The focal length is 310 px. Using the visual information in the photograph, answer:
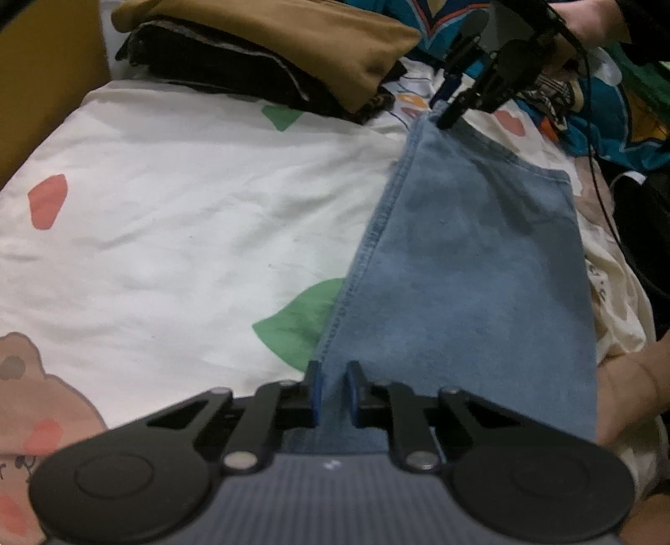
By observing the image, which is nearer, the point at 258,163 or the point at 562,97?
the point at 258,163

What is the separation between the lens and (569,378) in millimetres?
202

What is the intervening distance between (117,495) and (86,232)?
0.208m

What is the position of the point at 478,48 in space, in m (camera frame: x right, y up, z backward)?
(0.136, 0.230, -0.216)

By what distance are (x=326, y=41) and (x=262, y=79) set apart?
0.067 meters

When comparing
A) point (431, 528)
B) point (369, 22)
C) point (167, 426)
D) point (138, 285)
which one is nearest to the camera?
point (431, 528)

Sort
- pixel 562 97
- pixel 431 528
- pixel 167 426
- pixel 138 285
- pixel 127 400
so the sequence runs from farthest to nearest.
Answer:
1. pixel 562 97
2. pixel 138 285
3. pixel 127 400
4. pixel 167 426
5. pixel 431 528

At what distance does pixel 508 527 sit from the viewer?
3.4 centimetres

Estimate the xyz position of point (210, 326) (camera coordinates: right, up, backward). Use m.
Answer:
(-0.074, -0.024, -0.168)

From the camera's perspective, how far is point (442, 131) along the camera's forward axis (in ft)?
0.912

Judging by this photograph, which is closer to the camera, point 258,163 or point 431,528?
point 431,528

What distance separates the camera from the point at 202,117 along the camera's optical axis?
22.8 cm

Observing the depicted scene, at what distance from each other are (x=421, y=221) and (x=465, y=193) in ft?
0.204

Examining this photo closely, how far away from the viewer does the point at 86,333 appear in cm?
14.4

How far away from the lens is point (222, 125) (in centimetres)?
22.8

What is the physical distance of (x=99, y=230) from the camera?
0.172m

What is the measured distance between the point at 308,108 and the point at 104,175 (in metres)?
0.188

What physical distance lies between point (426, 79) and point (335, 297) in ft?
1.172

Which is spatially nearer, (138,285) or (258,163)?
(138,285)

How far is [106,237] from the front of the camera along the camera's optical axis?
0.171 metres

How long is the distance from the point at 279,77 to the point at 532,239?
27.5 cm

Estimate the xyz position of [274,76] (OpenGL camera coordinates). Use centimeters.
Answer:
(-5.8, 18.3, -22.7)

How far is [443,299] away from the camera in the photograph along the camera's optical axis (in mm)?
205
